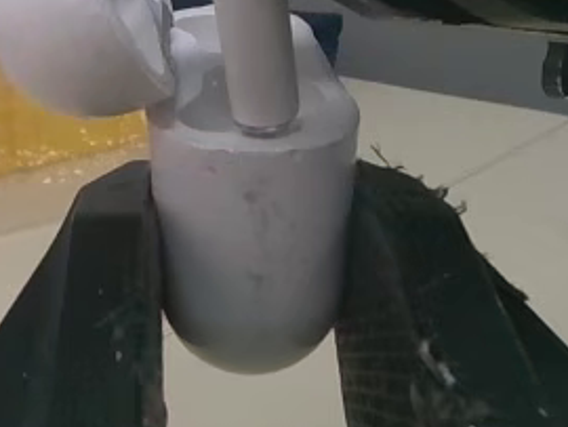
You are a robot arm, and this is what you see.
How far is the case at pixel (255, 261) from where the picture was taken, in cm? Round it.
It's about 8 cm away.
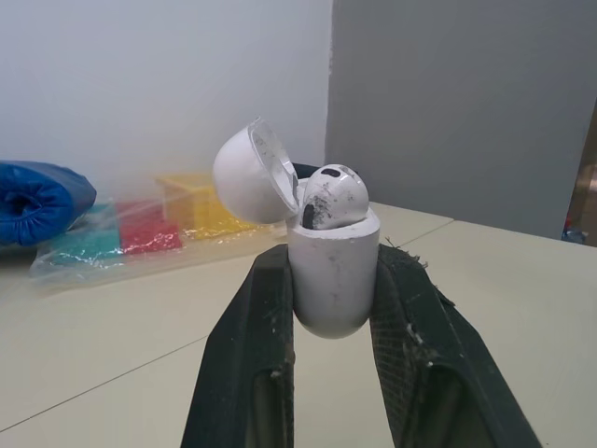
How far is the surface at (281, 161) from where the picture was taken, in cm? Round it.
It's about 8 cm away.
